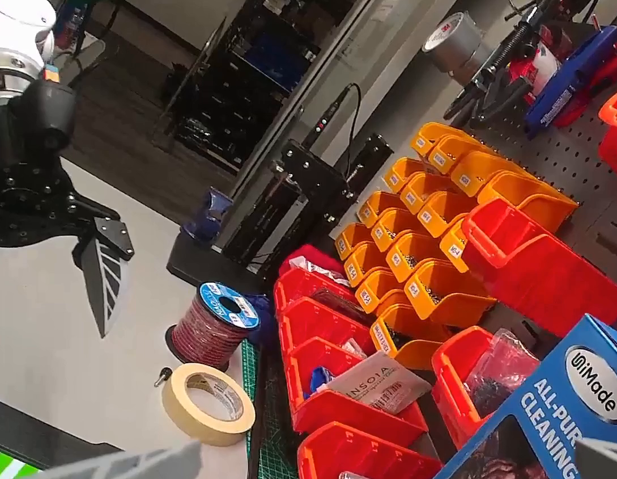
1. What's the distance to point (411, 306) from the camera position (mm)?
737 mm
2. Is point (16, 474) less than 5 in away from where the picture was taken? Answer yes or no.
no
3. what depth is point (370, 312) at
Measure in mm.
772 mm
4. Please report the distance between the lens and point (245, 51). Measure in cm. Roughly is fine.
465 cm
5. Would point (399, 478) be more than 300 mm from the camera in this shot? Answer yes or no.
yes
